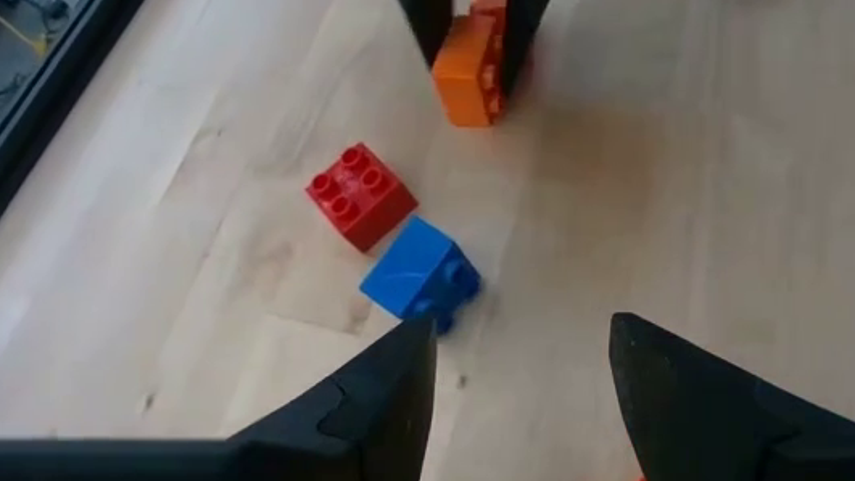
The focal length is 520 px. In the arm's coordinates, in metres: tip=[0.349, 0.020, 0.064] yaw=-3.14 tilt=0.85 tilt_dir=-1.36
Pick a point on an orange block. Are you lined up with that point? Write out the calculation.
Orange block: pixel (470, 71)
Where the gripper would land if lowered vertically: (557, 408)
Error right in the picture ≈ -0.021 m
Error up in the picture ≈ 0.120 m
Picture right, in the arm's axes = (cos(yaw), sin(yaw)) = (cos(-3.14), sin(-3.14)) = (-1.000, -0.002)
Picture up, in the arm's axes = (-sin(yaw), cos(yaw)) = (0.002, -1.000)
Move = error right × picture right + error up × picture up = -0.021 × (-1.000, -0.002) + 0.120 × (0.002, -1.000) = (0.021, -0.120) m
Target = tip + move = (0.349, 0.020) + (0.021, -0.120) = (0.370, -0.100) m
Distance to move = √(0.021² + (-0.120)²) = 0.122 m
Lined up (within 0.02 m)? 0.122 ≥ 0.02, so no
